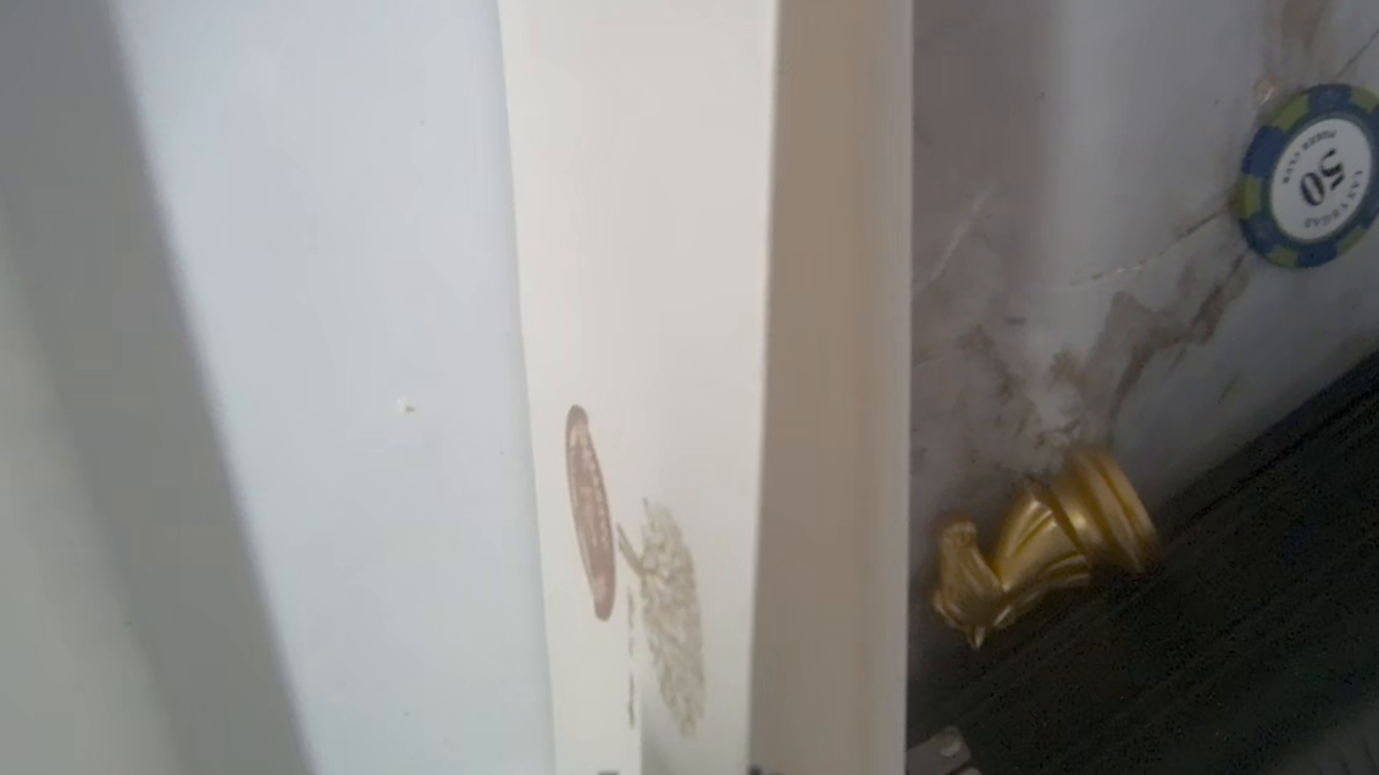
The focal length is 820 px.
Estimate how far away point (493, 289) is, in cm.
16.5
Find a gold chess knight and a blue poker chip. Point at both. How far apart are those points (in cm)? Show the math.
Gold chess knight: at (1035, 549), depth ≈ 19.1 cm
Blue poker chip: at (1317, 175), depth ≈ 19.2 cm
Gap across the image ≈ 10.5 cm
Depth gap = 19.2 - 19.1 = 0.1 cm
Total distance = sqrt(gap across the image^2 + depth gap^2) = sqrt(10.5^2 + 0.1^2) = 10.5 cm
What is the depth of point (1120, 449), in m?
0.206
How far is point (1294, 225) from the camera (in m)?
0.195
